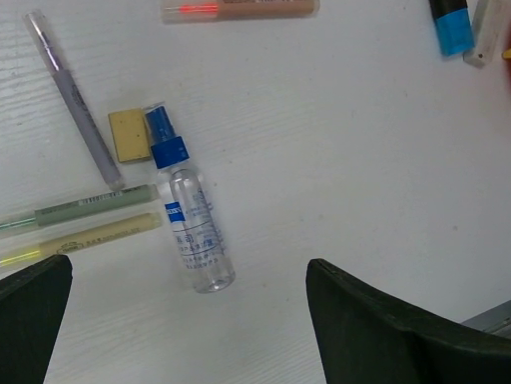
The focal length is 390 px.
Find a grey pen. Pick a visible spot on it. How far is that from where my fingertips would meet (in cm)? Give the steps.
Where the fingertips would meet: pixel (186, 264), depth ≈ 14.9 cm
Grey pen: pixel (35, 19), depth ≈ 24.4 cm
Ahead = object depth - fingertip depth = 24.4 - 14.9 = 9.5 cm
Right of the fingertips ≈ -9.9 cm
Down from the fingertips ≈ -14.3 cm
Distance = √(ahead² + right² + down²) = √(9.5² + (-9.9)² + (-14.3)²) = 19.8 cm
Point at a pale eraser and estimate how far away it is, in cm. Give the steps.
Pixel: (491, 8)
Opposite edges: (473, 27), (498, 35)
Apparent span = √((498 - 473)² + (35 - 27)²) = 26 px
Physical span ≈ 2.2 cm
Depth = focal length · physical span / apparent span = 390 · 2.2 / 26 = 33.0 cm
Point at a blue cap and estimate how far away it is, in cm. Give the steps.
Pixel: (168, 149)
Opposite edges: (153, 106), (174, 164)
Apparent span = √((174 - 153)² + (164 - 106)²) = 62 px
Physical span ≈ 4.0 cm
Depth = focal length · physical span / apparent span = 390 · 4.0 / 62 = 25.2 cm
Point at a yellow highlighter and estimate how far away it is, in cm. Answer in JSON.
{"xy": [126, 228], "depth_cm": 26.7}
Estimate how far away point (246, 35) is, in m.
0.281
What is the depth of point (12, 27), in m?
0.241
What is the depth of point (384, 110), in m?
0.319
